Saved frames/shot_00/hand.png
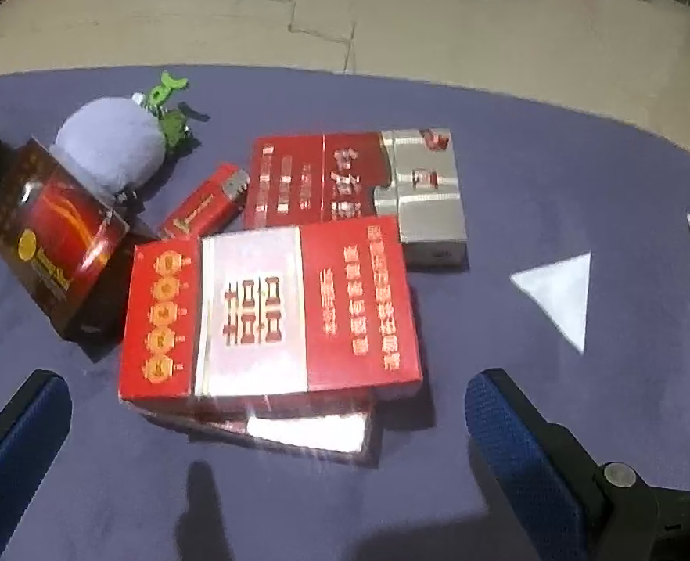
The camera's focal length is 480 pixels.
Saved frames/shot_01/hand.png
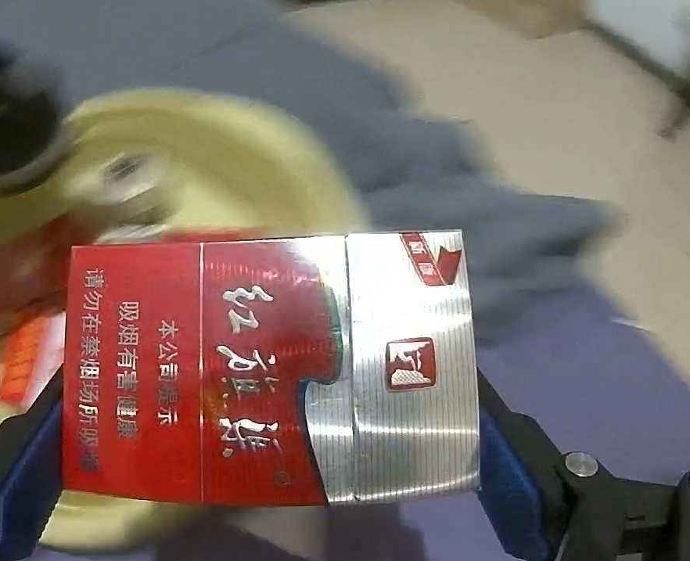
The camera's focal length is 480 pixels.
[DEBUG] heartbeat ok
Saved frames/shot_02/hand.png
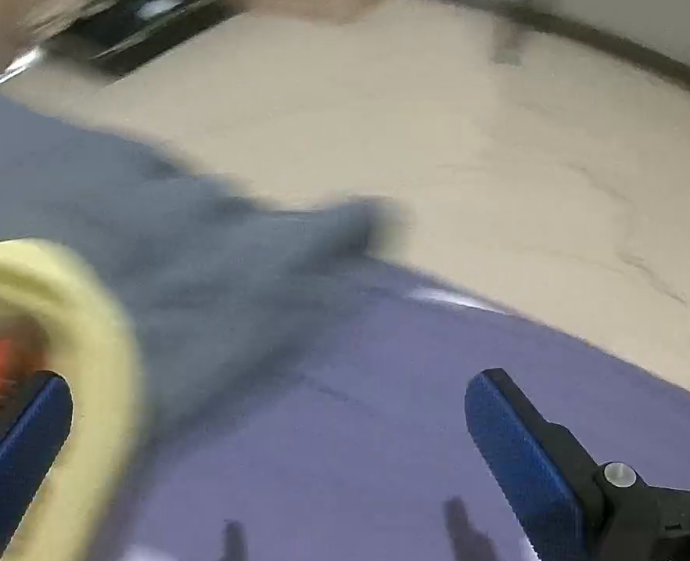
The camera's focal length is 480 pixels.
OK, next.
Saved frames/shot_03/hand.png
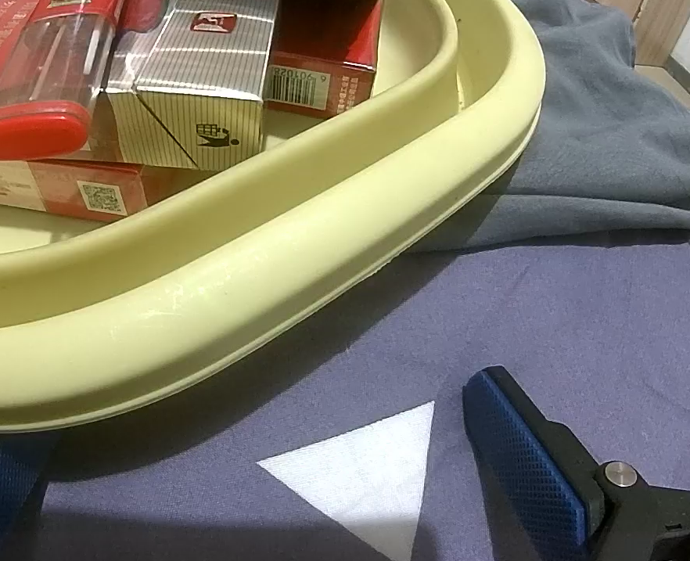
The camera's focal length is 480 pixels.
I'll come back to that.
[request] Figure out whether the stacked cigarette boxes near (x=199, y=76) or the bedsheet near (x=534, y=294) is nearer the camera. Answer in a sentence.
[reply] Out of the bedsheet near (x=534, y=294) and the stacked cigarette boxes near (x=199, y=76), closest to the camera is the stacked cigarette boxes.
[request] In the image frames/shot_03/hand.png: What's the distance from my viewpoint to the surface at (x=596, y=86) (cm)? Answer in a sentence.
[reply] The surface at (x=596, y=86) has a depth from the camera of 17.7 centimetres.
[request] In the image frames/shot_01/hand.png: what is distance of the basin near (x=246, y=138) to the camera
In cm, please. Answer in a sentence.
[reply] Measured from the camera, the basin near (x=246, y=138) is 25.5 centimetres away.
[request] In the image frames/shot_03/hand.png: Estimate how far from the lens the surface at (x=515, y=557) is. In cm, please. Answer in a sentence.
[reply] The distance from the camera to the surface at (x=515, y=557) is 10.3 centimetres.
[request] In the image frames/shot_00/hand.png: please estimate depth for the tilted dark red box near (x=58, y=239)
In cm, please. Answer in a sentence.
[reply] The tilted dark red box near (x=58, y=239) sits 18.7 centimetres from the camera.
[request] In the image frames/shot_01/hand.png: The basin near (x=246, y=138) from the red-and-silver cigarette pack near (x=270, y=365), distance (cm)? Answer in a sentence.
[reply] Going straight from the basin near (x=246, y=138) to the red-and-silver cigarette pack near (x=270, y=365) covers 19.2 centimetres.
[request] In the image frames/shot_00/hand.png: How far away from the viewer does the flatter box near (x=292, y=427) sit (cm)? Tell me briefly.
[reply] The flatter box near (x=292, y=427) sits 16.1 centimetres from the camera.
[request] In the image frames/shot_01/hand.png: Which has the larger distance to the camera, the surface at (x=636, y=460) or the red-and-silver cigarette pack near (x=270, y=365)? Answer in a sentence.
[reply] Between the surface at (x=636, y=460) and the red-and-silver cigarette pack near (x=270, y=365), the one lying at greater depth is the surface at (x=636, y=460).
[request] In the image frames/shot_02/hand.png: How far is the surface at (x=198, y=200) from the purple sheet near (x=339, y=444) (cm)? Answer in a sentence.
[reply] The purple sheet near (x=339, y=444) lies at a distance from the surface at (x=198, y=200) of about 20.4 centimetres.
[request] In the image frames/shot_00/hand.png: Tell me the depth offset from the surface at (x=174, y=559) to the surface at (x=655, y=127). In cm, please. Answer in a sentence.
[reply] Subtracting the depth of the surface at (x=174, y=559) from that of the surface at (x=655, y=127) gives 92.3 centimetres.
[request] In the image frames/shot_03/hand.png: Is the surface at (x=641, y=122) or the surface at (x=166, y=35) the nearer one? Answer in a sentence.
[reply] In the comparison between the surface at (x=641, y=122) and the surface at (x=166, y=35), the closer to the camera is the surface at (x=166, y=35).
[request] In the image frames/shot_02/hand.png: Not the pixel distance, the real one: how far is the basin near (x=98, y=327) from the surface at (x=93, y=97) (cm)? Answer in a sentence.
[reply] The 3D distance between the basin near (x=98, y=327) and the surface at (x=93, y=97) comes to 139.1 centimetres.
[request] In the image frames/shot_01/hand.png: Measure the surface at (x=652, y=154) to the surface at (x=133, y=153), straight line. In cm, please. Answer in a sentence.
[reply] The surface at (x=652, y=154) and the surface at (x=133, y=153) are 140.1 centimetres apart.
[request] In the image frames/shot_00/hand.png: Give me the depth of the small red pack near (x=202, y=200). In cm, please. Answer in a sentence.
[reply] The distance between the lens and the small red pack near (x=202, y=200) is 22.6 centimetres.
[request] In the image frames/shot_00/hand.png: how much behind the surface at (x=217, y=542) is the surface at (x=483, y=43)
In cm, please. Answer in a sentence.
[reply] From the camera, the surface at (x=483, y=43) is more distant than the surface at (x=217, y=542) by 103.8 centimetres.
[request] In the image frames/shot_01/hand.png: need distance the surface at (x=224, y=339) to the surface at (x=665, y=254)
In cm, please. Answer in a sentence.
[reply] The vector from the surface at (x=224, y=339) to the surface at (x=665, y=254) has a length of 117.3 centimetres.
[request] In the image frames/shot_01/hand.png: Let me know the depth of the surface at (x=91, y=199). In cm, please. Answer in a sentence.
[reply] The surface at (x=91, y=199) lies at roughly 22.7 centimetres from the camera.
